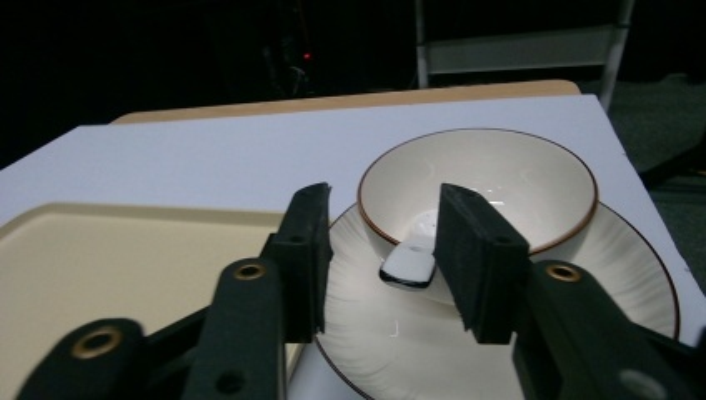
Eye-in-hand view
Q: Could you tell me how far apart the plate at (616, 275) and point (628, 284) really are?
A: 8 mm
Q: The beige tray at (100, 257) is how far from the camera?
A: 316 mm
Q: How far away from the viewer does point (357, 335) sit?
A: 197 mm
Q: Point (235, 252) to the beige tray at (100, 257), how far?
A: 133 mm
Q: Please compare point (653, 222) and the plate at (616, 275) and say which is nearer to the camera.
A: The plate at (616, 275)
Q: Which one is less deep in the scene, point (235, 252) or point (550, 272)?
A: Point (550, 272)
Q: Need to know the nearer one: point (198, 235) or point (462, 287).
A: Point (462, 287)
